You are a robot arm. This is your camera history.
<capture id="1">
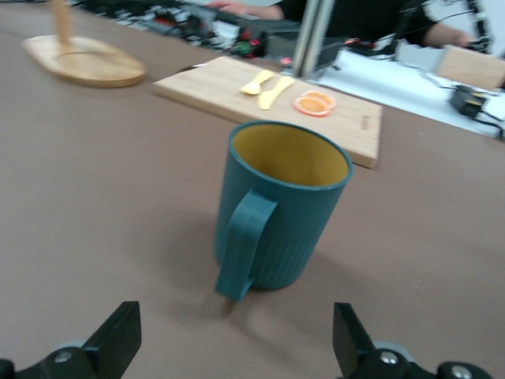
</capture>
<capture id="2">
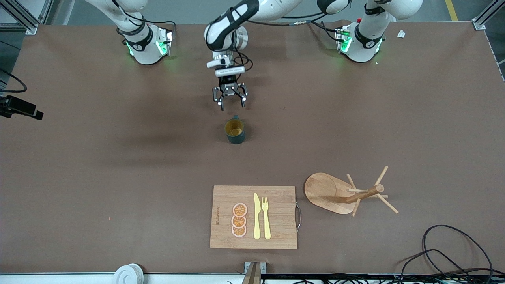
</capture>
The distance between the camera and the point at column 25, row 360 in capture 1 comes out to 170 millimetres.
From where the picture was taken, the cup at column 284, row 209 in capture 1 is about 187 millimetres away.
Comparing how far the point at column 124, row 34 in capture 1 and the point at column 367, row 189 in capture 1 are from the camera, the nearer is the point at column 367, row 189 in capture 1.
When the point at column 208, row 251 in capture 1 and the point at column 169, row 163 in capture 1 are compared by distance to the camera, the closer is the point at column 208, row 251 in capture 1.
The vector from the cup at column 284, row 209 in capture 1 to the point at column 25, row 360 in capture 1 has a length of 159 millimetres.
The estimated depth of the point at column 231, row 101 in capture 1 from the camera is 479 millimetres.
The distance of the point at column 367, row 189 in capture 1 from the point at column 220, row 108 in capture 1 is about 228 millimetres.
